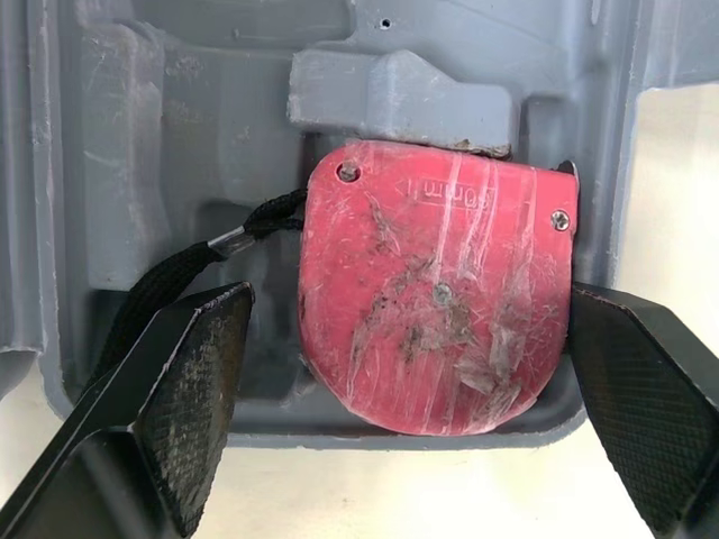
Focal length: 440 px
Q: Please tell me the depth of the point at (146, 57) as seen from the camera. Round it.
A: It's about 8 centimeters away.
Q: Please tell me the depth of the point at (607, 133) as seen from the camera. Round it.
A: It's about 9 centimeters away.
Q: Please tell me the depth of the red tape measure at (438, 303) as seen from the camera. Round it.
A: It's about 9 centimeters away.
